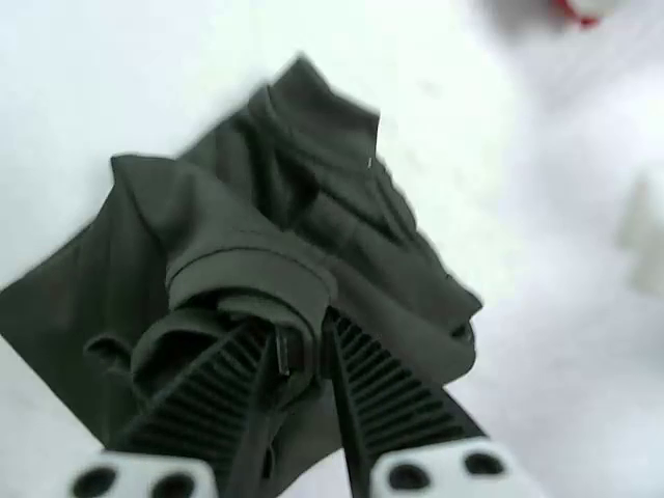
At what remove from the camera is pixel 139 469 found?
7.2 cm

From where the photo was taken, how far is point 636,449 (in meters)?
0.215

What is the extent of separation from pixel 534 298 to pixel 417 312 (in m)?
0.053

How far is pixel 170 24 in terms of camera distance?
0.637 ft

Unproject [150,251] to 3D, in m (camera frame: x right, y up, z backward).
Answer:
(-0.078, -0.001, -0.202)

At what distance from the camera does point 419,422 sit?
0.085 metres

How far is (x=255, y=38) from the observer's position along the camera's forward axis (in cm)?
19.4

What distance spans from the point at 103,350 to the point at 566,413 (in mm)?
211

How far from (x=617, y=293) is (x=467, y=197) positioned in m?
0.079

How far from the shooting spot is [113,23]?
0.195 metres

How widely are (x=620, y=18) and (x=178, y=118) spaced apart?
7.37 inches

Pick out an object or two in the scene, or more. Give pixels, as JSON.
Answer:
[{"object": "dark olive shirt", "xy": [208, 218]}]

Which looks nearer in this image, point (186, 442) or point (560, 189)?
point (186, 442)

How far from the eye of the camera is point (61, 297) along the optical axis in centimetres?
20.8

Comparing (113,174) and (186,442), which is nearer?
(186,442)

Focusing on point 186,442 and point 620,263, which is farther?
point 620,263

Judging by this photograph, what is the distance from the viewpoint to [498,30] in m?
0.192

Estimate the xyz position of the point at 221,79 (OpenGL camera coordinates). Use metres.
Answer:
(-0.046, 0.071, -0.197)
